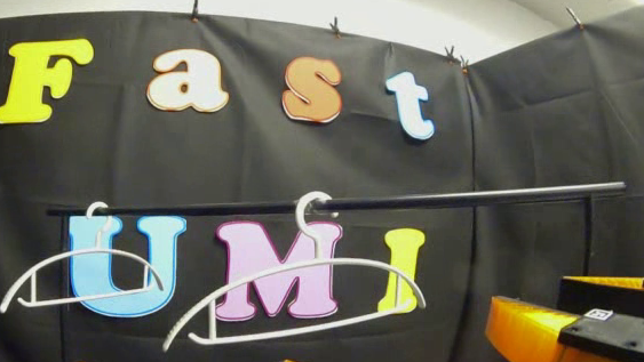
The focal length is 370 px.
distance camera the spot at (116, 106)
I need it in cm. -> Approx. 83.2 cm.
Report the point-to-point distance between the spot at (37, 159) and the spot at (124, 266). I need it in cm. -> Approx. 39.9 cm.
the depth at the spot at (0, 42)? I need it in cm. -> Approx. 73.0 cm.
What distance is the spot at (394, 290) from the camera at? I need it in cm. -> Approx. 101.6 cm.
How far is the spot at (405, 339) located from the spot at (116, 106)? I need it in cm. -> Approx. 112.2 cm.
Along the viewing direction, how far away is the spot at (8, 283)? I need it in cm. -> Approx. 61.8 cm.
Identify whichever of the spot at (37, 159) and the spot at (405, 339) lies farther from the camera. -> The spot at (405, 339).
